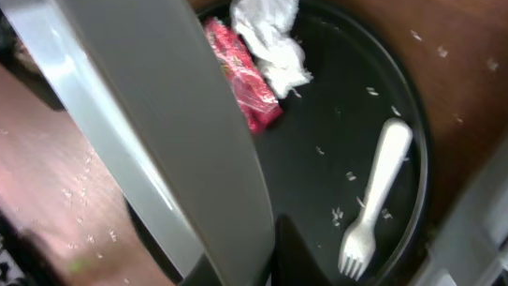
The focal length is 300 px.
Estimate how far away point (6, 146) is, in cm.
52.1
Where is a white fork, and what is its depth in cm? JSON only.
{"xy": [358, 247], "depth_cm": 28.8}
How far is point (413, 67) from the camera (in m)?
0.291
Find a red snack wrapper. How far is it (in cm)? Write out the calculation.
Position in the image: (254, 95)
Edge pixels: (219, 21), (268, 124)
Apparent size = √((268 - 219)² + (124 - 21)²) = 114 px
Actual size ≈ 13.0 cm
Depth = focal length · actual size / apparent size = 300 · 13.0 / 114 = 34.2 cm
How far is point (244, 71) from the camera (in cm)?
34.2
